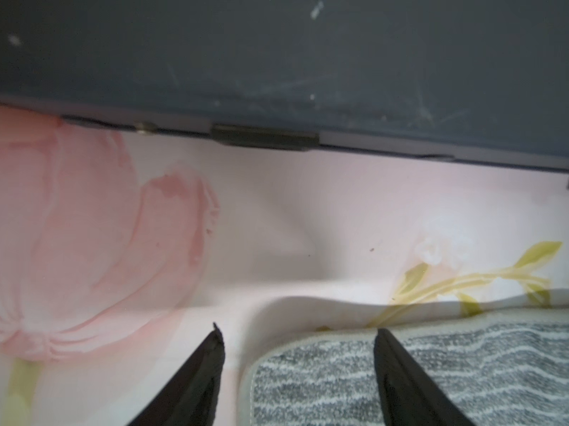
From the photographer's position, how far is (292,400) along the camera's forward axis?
0.129 m

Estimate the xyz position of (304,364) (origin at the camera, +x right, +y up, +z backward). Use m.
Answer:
(0.011, -0.074, -0.126)

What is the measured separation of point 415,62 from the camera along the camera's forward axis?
0.189 ft

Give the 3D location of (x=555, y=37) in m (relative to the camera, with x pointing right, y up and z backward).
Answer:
(0.074, 0.045, -0.059)

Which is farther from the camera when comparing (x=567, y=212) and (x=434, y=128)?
(x=567, y=212)

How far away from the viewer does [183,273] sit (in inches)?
4.37

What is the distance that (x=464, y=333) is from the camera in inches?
5.15

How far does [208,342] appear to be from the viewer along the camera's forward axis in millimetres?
88

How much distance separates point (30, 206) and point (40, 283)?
3.1 cm

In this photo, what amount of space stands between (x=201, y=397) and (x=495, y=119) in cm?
11.8

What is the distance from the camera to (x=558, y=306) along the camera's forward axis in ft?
0.436

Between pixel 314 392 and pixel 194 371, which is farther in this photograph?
pixel 314 392

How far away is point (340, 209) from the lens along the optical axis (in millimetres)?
111

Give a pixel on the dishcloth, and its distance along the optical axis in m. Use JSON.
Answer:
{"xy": [479, 369], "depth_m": 0.136}

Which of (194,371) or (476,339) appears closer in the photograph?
(194,371)

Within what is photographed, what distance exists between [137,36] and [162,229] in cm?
7.1

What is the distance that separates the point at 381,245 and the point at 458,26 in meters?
0.084

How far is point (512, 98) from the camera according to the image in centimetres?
6.2
